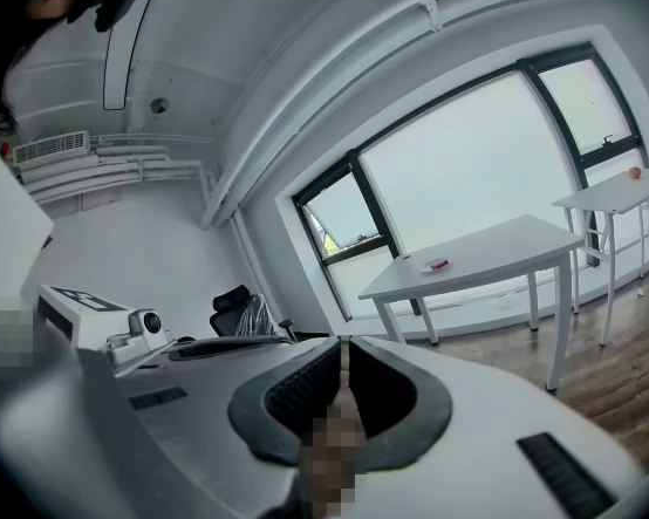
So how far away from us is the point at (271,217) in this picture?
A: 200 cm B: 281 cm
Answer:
A
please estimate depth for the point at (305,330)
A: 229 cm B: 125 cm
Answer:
A
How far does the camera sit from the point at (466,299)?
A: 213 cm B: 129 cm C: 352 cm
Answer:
B
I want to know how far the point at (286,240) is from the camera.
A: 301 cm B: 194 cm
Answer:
B
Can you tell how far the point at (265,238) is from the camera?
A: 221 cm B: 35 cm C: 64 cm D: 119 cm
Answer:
A
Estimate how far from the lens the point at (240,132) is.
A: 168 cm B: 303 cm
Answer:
A
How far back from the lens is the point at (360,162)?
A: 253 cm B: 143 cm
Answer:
B
